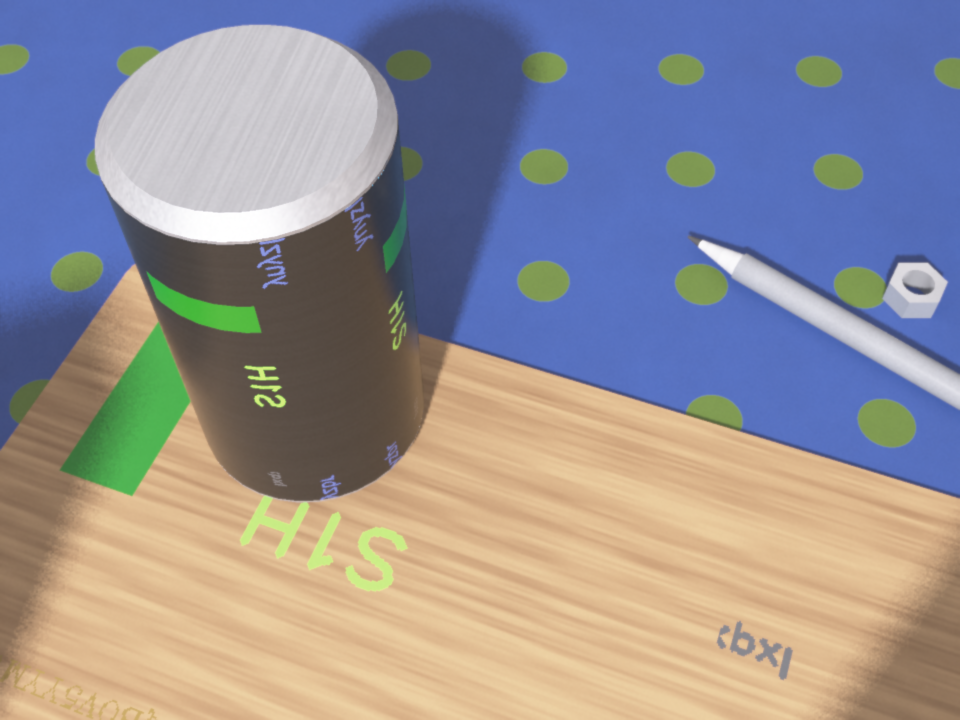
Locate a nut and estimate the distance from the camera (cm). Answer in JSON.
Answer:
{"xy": [917, 280], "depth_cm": 37.5}

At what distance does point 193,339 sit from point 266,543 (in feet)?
0.261

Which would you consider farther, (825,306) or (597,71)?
(597,71)

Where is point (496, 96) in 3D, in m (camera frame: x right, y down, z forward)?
(0.006, -0.098, 0.431)

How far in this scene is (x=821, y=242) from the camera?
389 mm

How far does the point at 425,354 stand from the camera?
1.188 feet

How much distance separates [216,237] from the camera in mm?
235

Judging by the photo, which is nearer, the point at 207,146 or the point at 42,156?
the point at 207,146

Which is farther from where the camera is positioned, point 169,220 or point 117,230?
point 117,230

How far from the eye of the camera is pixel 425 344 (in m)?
0.364

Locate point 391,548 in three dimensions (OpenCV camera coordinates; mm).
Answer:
(-25, 53, 325)

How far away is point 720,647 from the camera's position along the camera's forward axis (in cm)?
30.7

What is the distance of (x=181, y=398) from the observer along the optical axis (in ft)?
1.161

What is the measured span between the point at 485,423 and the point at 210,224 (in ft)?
0.442

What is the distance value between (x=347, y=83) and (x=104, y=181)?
56 millimetres

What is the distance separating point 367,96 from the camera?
0.252 m

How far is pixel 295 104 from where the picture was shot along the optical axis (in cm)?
25.1

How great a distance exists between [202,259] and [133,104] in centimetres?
4.1
